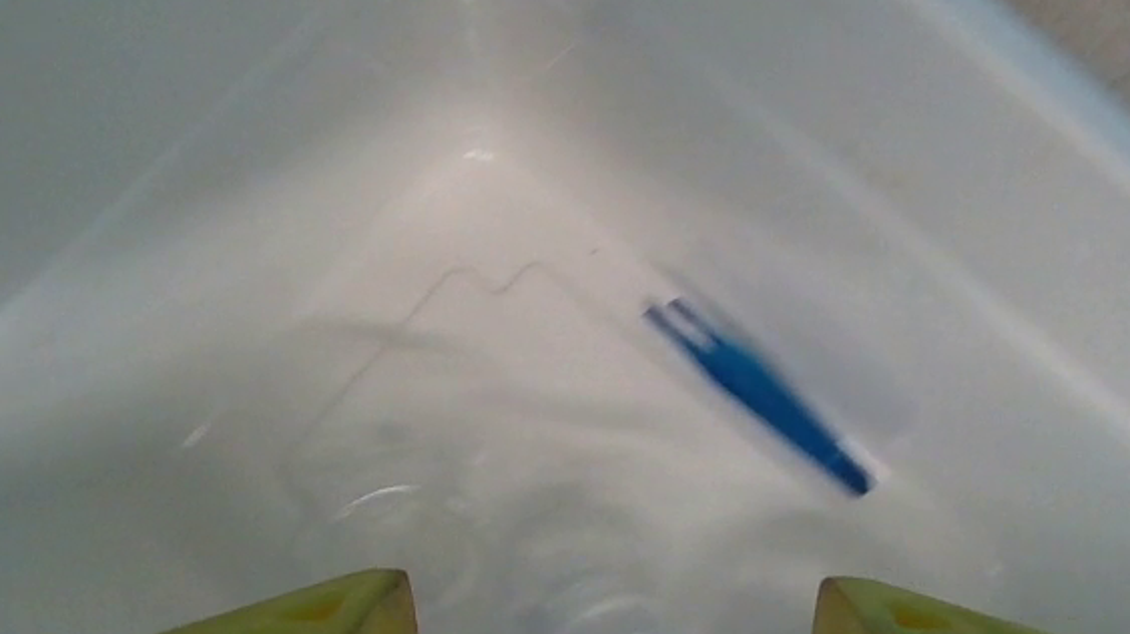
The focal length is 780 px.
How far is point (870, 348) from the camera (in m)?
0.235
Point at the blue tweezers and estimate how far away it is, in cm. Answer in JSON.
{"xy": [759, 398], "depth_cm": 29.3}
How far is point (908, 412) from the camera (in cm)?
25.0
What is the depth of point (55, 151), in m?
0.143
